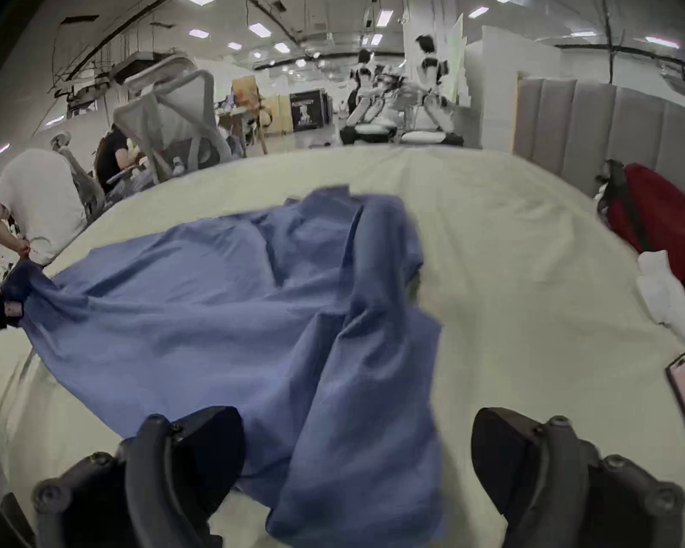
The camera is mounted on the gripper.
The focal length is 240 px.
- point 320,411 z distance from camera: 11 cm.
- which nearer point 322,460 or point 355,122: Point 322,460.
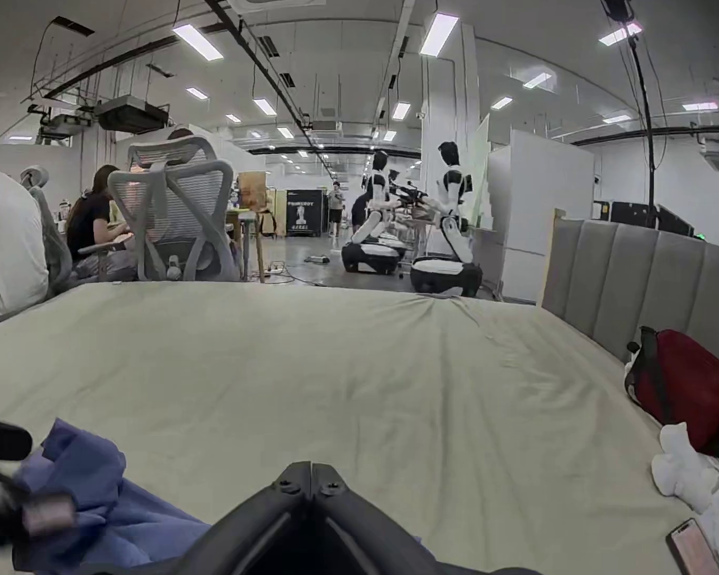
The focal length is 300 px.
- point 500,178 z distance from camera: 296 cm.
- which nearer point 524,197 or point 376,111: Point 524,197.
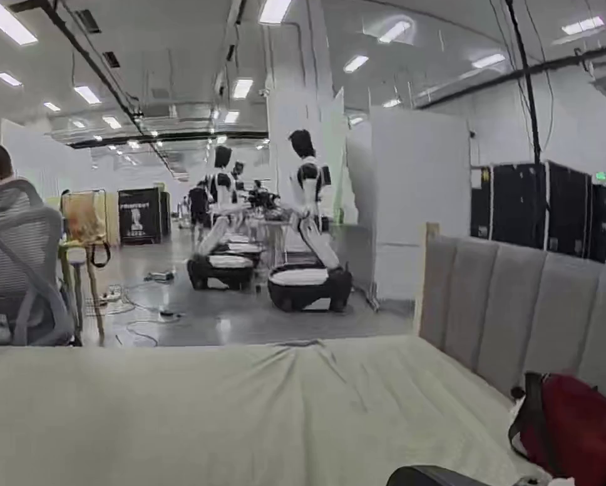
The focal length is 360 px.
- point 455,139 z distance from camera: 310 cm.
- which nearer point 397,182 or point 155,65: Point 397,182.
